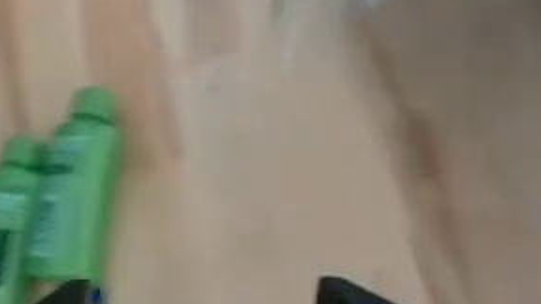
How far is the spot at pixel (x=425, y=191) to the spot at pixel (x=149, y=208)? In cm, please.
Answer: Straight line: 12.6cm.
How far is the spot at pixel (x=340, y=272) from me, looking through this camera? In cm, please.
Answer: 26.8cm from the camera.
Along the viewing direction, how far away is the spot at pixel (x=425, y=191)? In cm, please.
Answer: It's 27.4cm away.
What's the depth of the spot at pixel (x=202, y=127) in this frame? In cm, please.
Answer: Roughly 30.9cm from the viewpoint.
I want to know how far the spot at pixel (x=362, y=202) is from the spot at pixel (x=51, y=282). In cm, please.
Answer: Looks like 15.5cm.
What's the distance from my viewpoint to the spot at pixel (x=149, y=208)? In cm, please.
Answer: Depth: 29.8cm.
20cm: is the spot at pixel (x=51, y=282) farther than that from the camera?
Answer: Yes
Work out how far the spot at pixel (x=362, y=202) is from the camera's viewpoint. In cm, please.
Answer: 27.8cm.
